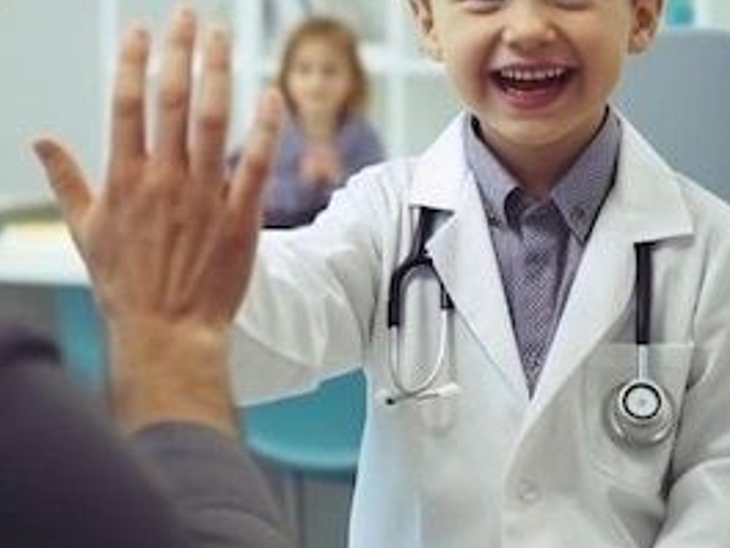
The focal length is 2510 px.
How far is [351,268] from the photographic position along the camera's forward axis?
1796mm

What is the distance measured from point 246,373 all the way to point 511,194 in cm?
26

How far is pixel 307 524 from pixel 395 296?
196 centimetres

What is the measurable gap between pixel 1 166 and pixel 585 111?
4324 mm

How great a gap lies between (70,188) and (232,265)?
0.17m

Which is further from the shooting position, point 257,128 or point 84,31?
point 84,31

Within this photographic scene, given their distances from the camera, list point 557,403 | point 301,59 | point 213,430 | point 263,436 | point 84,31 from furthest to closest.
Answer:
point 84,31, point 301,59, point 263,436, point 557,403, point 213,430

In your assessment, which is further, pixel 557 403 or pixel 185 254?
pixel 557 403

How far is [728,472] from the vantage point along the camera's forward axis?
1.74 metres

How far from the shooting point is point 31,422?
2.96 feet

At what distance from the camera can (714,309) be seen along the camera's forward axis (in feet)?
5.79

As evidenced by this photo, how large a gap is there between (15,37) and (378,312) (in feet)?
14.0

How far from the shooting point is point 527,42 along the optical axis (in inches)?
68.4

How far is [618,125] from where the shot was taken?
186cm

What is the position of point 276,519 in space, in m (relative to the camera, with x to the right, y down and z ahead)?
(-0.04, 0.11, 1.10)

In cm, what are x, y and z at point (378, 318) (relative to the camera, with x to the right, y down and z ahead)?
(1, 3, 180)

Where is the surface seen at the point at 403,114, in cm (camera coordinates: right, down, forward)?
(8, -32, 503)

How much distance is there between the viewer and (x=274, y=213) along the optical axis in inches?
167

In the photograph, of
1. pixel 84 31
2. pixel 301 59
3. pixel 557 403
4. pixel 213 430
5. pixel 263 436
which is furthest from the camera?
pixel 84 31

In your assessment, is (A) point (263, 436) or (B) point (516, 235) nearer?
(B) point (516, 235)

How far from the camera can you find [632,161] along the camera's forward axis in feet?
5.99

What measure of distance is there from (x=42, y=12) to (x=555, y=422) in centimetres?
436

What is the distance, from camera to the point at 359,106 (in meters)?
4.90
